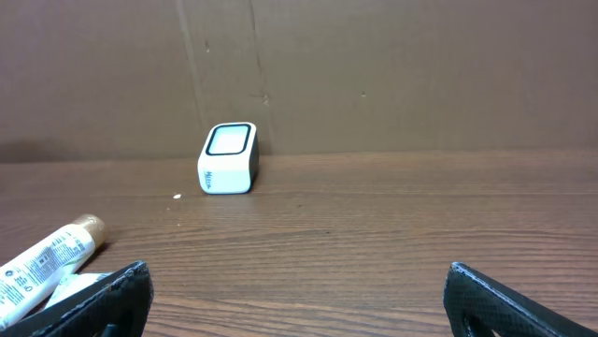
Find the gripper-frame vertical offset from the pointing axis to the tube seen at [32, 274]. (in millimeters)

down: 171 mm

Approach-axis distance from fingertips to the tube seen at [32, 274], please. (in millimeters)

175 mm

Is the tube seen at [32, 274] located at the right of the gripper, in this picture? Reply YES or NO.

NO

